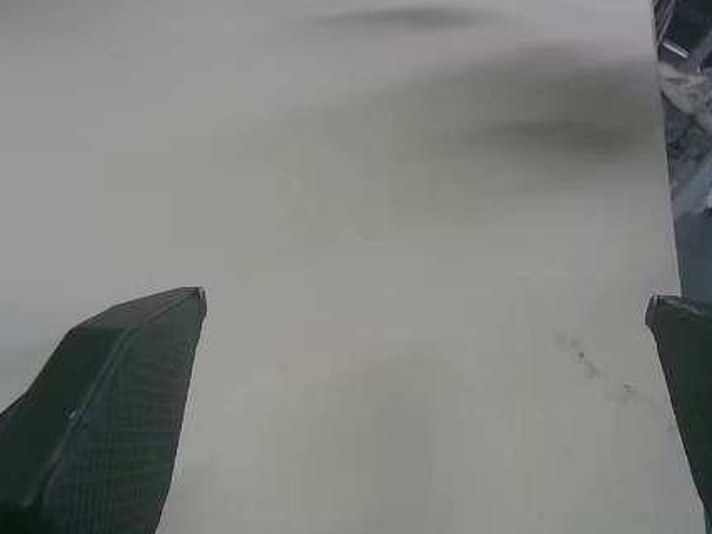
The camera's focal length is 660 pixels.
* **pixel (554, 511) depth value (cm):** 12.7
* **pixel (597, 421) distance from lens (cm):** 14.5
* **depth to pixel (77, 436) (cm):** 6.3
* **pixel (376, 428) depth (from camera) (cm):** 13.0
* **camera proximity pixel (376, 521) vs pixel (704, 377):** pixel (704, 377)
